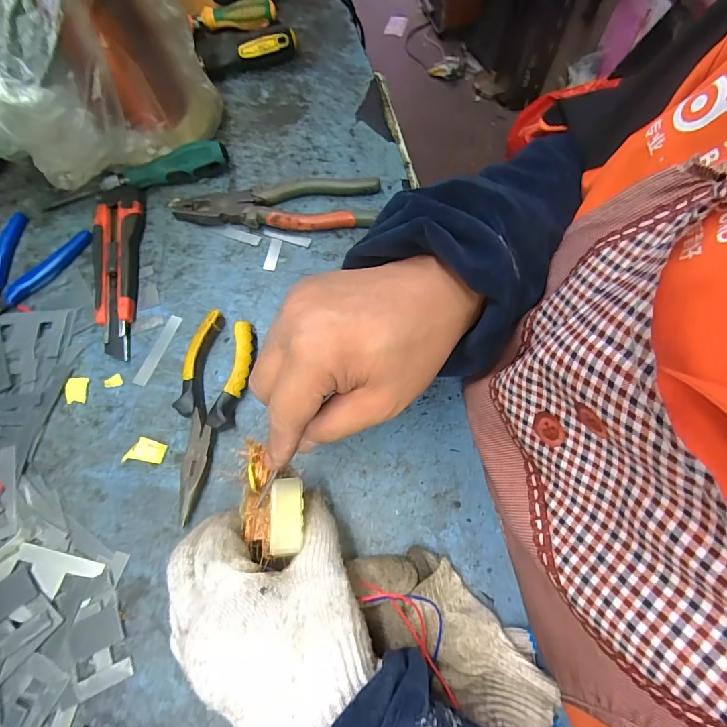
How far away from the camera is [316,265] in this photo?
387mm

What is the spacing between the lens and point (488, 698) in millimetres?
254

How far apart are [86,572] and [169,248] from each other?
27.3cm

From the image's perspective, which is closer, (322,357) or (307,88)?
(322,357)

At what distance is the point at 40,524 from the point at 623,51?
6.838 feet

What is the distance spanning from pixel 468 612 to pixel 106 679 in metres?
0.234

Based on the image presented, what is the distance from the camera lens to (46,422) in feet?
1.081

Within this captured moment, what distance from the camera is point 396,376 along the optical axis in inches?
8.42

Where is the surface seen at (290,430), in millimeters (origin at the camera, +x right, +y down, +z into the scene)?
(-39, 35, 220)

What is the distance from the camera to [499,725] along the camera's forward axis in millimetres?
249

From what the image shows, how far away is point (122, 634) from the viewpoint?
0.275 m

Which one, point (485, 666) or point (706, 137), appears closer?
point (706, 137)

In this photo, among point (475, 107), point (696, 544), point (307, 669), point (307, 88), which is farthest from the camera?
point (475, 107)

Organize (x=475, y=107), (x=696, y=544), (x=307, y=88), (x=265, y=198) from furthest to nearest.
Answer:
(x=475, y=107), (x=307, y=88), (x=265, y=198), (x=696, y=544)

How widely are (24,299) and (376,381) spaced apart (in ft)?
1.156

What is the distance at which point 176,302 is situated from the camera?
14.59 inches

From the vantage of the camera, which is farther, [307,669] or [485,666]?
[485,666]

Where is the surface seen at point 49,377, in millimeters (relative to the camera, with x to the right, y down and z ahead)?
(-257, 12, 340)

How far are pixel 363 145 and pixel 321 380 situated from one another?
1.108ft

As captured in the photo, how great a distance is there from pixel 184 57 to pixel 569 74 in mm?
1692

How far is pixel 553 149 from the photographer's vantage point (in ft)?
1.006

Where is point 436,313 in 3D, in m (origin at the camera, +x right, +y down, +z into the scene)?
(0.038, -0.026, 0.218)

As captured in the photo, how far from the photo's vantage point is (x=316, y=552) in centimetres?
23.7
